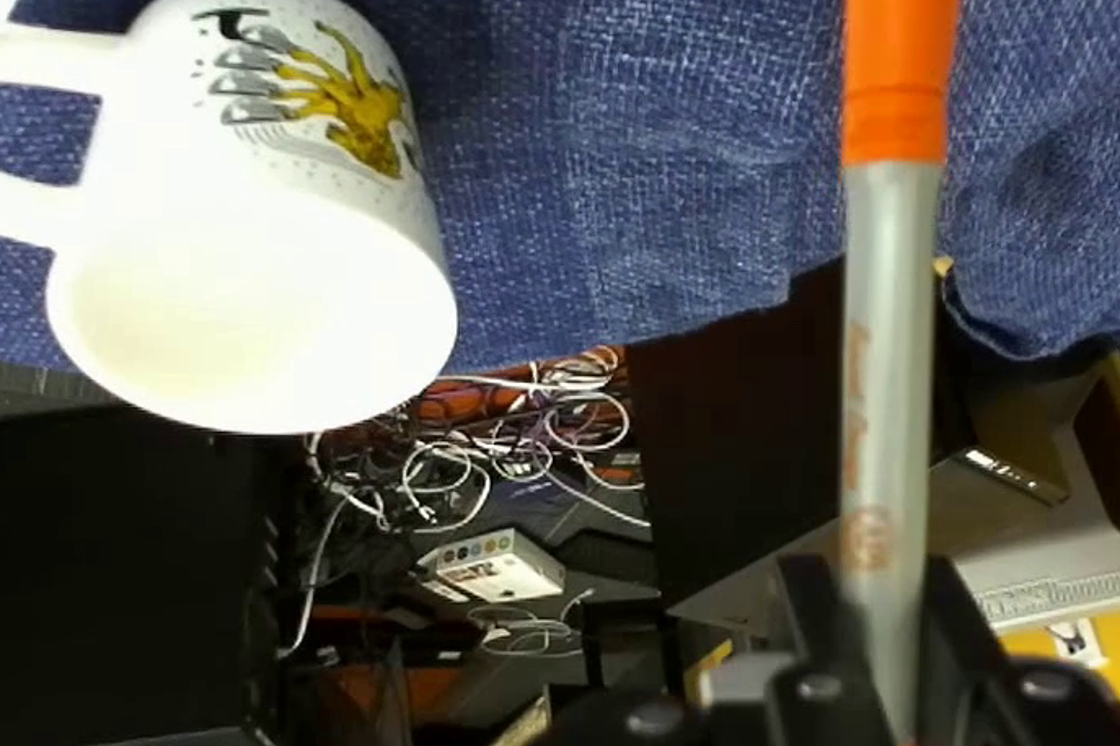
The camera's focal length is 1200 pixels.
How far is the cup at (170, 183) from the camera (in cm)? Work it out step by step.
Real span ≈ 10.3 cm
Edge pixels: (136, 21), (223, 429)
Span in pixels = √((223 − 136)² + (429 − 21)²) = 417 px
Distance = focal length × real span / span in pixels = 1200 × 10.3 / 417 = 29.6 cm
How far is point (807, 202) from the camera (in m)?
0.416
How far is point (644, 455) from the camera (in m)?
1.571
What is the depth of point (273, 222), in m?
0.260
